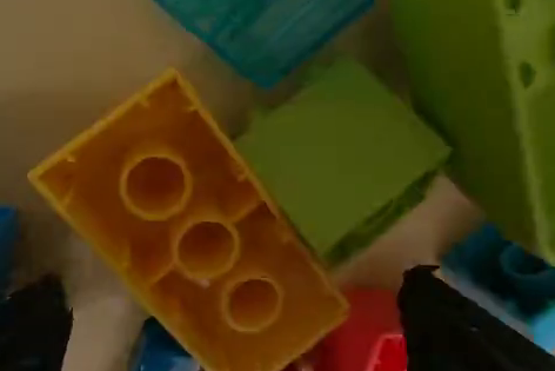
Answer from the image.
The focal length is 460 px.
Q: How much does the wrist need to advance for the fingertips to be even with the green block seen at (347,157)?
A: 11 mm
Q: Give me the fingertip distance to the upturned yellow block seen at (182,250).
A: 15 mm
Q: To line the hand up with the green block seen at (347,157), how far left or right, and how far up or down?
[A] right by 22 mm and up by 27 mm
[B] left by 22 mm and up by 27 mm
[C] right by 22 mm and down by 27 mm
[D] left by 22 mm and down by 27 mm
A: A
